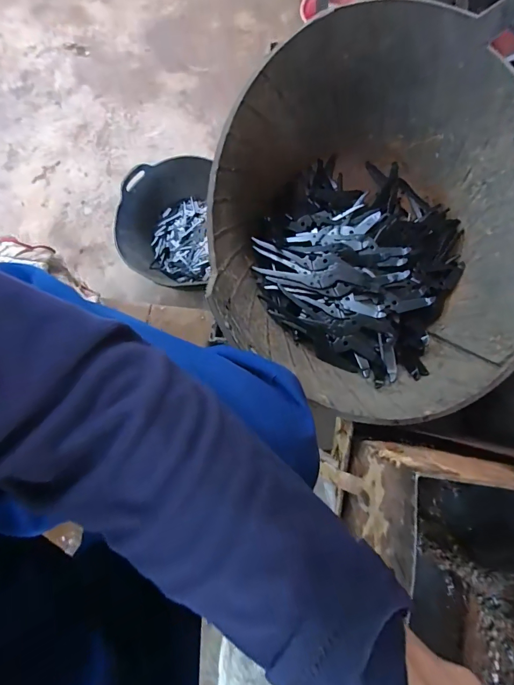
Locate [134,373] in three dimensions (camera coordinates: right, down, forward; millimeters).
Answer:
(-56, 12, 169)

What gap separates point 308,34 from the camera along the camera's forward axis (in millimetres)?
345

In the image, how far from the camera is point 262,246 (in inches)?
18.80

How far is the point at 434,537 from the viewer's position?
1.380 feet

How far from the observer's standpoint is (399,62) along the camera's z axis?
391 mm

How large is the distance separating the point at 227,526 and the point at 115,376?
0.258 ft

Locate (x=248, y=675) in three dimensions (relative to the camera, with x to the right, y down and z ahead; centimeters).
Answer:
(-0.8, 37.5, 46.8)

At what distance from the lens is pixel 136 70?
4.287 ft

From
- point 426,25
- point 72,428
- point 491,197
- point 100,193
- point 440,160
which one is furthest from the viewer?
point 100,193

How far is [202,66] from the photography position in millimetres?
1332

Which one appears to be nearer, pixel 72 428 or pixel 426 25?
pixel 72 428

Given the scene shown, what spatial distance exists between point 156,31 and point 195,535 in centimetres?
191.5

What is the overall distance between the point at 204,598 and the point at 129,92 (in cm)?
171.6

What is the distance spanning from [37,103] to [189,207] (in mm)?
835

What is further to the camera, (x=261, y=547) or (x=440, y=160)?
(x=440, y=160)

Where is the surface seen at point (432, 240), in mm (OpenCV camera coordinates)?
(253, -151, 487)

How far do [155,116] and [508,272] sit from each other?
140.2 centimetres

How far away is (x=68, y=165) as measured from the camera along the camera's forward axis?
4.207 ft

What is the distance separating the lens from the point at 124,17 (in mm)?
1379

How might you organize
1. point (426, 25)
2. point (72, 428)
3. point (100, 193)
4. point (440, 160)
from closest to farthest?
point (72, 428) < point (426, 25) < point (440, 160) < point (100, 193)

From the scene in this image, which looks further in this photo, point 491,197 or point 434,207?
point 434,207

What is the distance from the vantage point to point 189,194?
113.8cm

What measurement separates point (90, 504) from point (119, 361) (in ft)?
0.20
